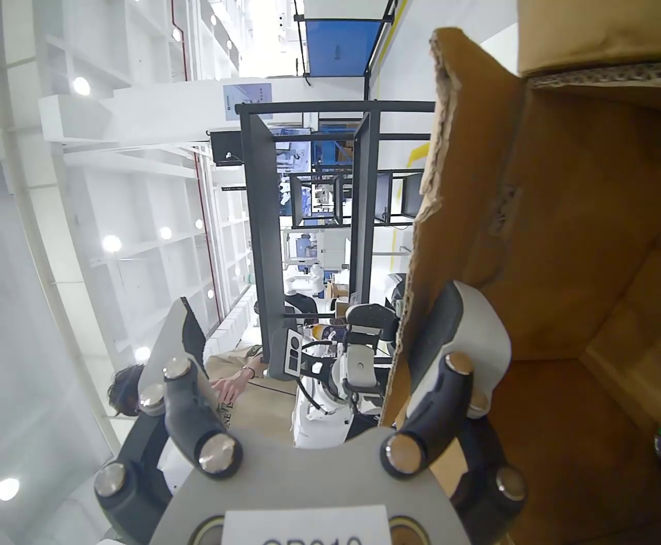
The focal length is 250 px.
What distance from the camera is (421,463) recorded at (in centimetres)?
5.5

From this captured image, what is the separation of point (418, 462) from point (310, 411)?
459 millimetres

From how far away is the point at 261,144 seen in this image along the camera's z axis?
0.769 meters

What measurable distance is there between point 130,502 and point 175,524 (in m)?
0.015

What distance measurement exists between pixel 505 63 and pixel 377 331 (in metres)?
0.430

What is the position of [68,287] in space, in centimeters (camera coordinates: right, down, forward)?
(-345.4, 18.3, 330.7)

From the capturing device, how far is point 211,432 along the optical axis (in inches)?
2.47

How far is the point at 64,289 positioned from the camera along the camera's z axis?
10.829ft

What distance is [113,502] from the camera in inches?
2.19

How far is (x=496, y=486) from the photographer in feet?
0.200

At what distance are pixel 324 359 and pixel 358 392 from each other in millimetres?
85

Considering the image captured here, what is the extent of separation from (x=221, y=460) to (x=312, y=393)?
429 mm

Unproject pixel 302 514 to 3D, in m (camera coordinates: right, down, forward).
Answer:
(-0.004, 0.052, 0.053)

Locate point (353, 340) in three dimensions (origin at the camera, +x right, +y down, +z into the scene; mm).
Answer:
(43, 90, 331)

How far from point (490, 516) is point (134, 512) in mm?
89

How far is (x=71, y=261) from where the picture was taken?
10.718ft

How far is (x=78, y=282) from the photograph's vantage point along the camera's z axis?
332.5 cm

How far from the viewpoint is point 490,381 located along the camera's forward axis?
75 millimetres
